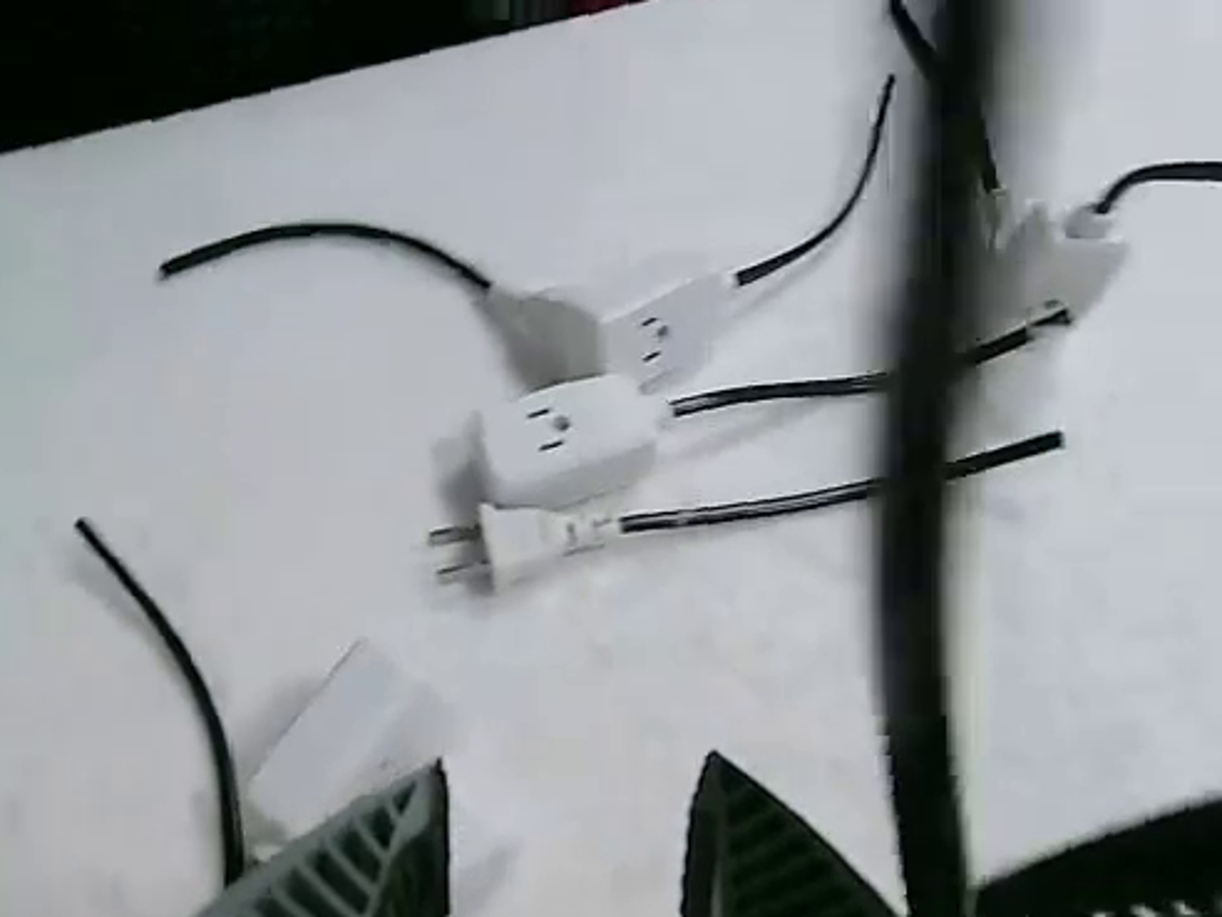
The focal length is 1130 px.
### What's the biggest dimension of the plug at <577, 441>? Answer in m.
0.052 metres

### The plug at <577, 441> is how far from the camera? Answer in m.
0.287 metres

